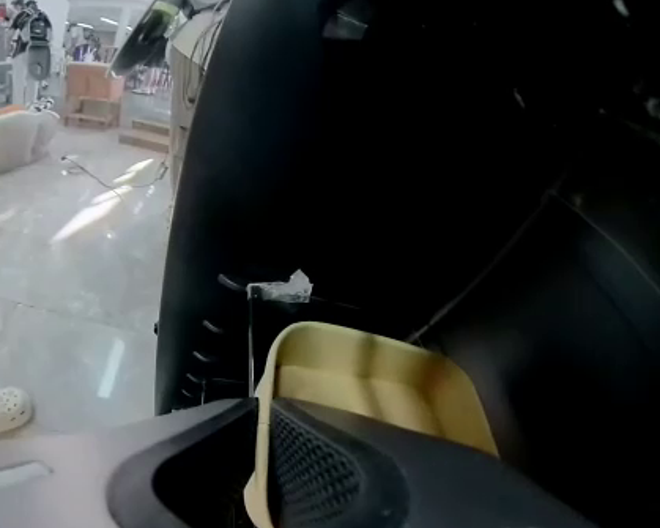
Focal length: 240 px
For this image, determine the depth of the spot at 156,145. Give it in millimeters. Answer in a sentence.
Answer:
The z-distance from the camera to the spot at 156,145 is 1758 mm.
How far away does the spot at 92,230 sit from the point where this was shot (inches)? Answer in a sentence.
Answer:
The z-distance from the camera to the spot at 92,230 is 31 in.
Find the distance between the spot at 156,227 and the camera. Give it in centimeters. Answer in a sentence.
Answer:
The distance between the lens and the spot at 156,227 is 103 cm.
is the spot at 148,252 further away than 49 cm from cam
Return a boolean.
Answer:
true
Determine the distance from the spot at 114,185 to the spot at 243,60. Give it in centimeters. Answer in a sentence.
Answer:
Going straight from the spot at 114,185 to the spot at 243,60 covers 167 cm.
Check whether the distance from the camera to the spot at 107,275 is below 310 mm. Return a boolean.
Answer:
false
